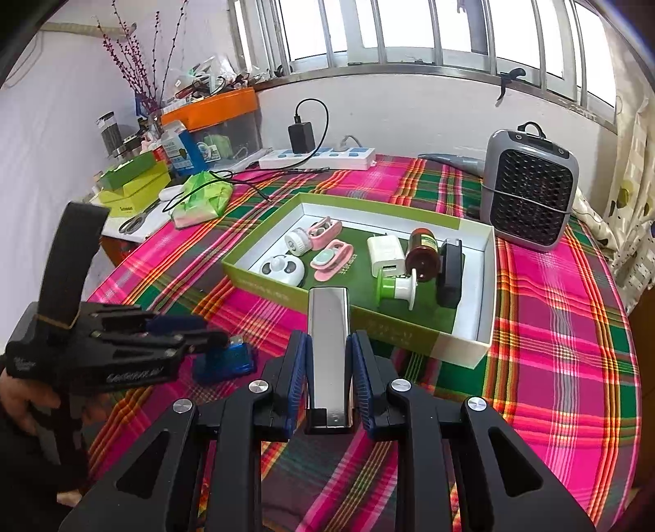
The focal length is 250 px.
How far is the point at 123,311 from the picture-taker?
166mm

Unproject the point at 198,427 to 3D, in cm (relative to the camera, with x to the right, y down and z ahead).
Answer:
(-4.0, 4.8, 6.1)

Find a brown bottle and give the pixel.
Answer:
(425, 249)

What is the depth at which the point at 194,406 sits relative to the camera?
64 millimetres

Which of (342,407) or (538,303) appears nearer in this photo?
(342,407)

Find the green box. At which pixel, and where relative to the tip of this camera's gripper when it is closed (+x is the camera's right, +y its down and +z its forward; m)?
(262, 282), offset (-0.056, -0.030, 0.083)

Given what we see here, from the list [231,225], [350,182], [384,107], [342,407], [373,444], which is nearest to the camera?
[342,407]

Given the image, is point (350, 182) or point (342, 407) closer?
point (342, 407)

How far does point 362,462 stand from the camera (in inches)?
4.88

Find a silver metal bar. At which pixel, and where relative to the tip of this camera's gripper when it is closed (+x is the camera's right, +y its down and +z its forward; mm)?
[328, 327], offset (0, -11, -8)

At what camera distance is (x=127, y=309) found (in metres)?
0.174

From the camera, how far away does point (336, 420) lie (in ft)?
0.311

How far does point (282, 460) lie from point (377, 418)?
0.108 m

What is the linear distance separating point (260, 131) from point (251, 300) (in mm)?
685

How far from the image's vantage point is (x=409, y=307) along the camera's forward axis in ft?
0.625

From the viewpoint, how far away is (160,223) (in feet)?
1.417

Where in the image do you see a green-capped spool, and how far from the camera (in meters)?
[395,286], 0.194 meters

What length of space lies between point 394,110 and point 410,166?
0.706 ft

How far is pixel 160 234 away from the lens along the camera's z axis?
390mm

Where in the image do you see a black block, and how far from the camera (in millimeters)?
[450,269], 194 millimeters

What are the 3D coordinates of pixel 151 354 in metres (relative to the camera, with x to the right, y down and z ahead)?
(-0.106, 0.048, 0.120)

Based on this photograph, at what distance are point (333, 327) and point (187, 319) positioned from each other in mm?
151

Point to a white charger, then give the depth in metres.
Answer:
(385, 249), 0.231 metres
